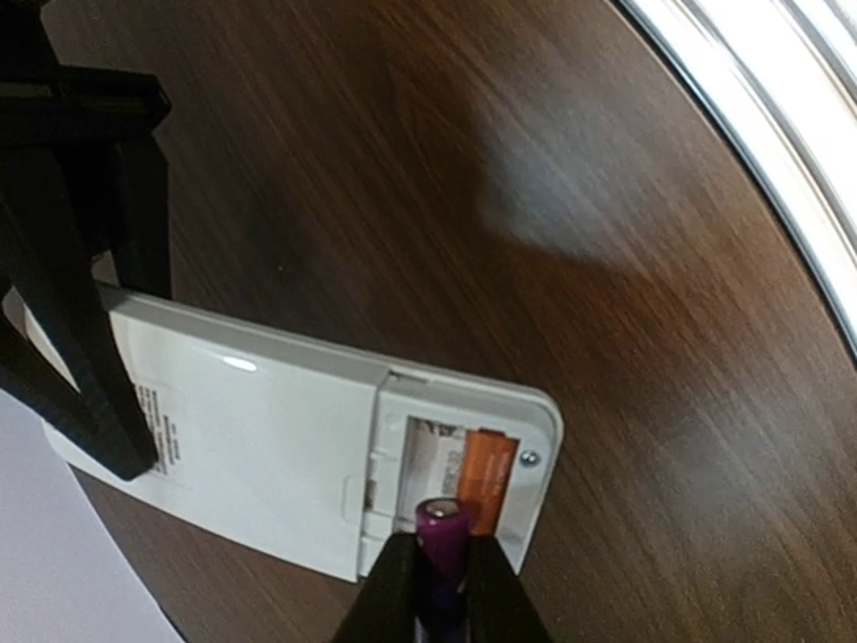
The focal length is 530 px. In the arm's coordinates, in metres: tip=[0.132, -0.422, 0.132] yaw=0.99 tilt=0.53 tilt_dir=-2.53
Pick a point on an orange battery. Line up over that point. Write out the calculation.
Orange battery: at (488, 472)
Spot straight below the gripper: (442, 555)
Gap right in the picture: about 0.004 m
Gap up in the picture: about 0.014 m
Picture right, in the arm's axes = (cos(yaw), sin(yaw)) = (cos(0.99), sin(0.99)) = (0.549, 0.836)
Picture up, in the arm's axes = (-sin(yaw), cos(yaw)) = (-0.836, 0.549)
Move = gap right * picture right + gap up * picture up = 0.004 * (0.549, 0.836) + 0.014 * (-0.836, 0.549) = (-0.010, 0.011) m
Goal = tip + move = (0.132, -0.422) + (-0.010, 0.011) = (0.122, -0.411) m
Distance to move = sqrt((-0.010)^2 + 0.011^2) = 0.015 m
Lined up before moving (within 0.02 m)? 0.015 < 0.02, so yes
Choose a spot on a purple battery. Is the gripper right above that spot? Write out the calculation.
Purple battery: at (442, 532)
Spot straight below the gripper: (442, 555)
Gap right in the picture: about 0.004 m
Gap up in the picture: about 0.012 m
Picture right, in the arm's axes = (cos(yaw), sin(yaw)) = (cos(0.99), sin(0.99)) = (0.549, 0.836)
Picture up, in the arm's axes = (-sin(yaw), cos(yaw)) = (-0.836, 0.549)
Move = gap right * picture right + gap up * picture up = 0.004 * (0.549, 0.836) + 0.012 * (-0.836, 0.549) = (-0.008, 0.010) m
Goal = tip + move = (0.132, -0.422) + (-0.008, 0.010) = (0.124, -0.412) m
Distance to move = sqrt((-0.008)^2 + 0.010^2) = 0.013 m
Lined up (within 0.02 m)? 0.013 < 0.02, so yes
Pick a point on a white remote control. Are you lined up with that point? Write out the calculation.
White remote control: at (258, 433)
Spot straight below the gripper: (442, 555)
Gap right in the picture: about -0.040 m
Gap up in the picture: about 0.018 m
Picture right, in the arm's axes = (cos(yaw), sin(yaw)) = (cos(0.99), sin(0.99)) = (0.549, 0.836)
Picture up, in the arm's axes = (-sin(yaw), cos(yaw)) = (-0.836, 0.549)
Move = gap right * picture right + gap up * picture up = -0.040 * (0.549, 0.836) + 0.018 * (-0.836, 0.549) = (-0.037, -0.024) m
Goal = tip + move = (0.132, -0.422) + (-0.037, -0.024) = (0.095, -0.446) m
Distance to move = sqrt((-0.037)^2 + (-0.024)^2) = 0.044 m
Lined up (within 0.02 m)? 0.044 >= 0.02, so no
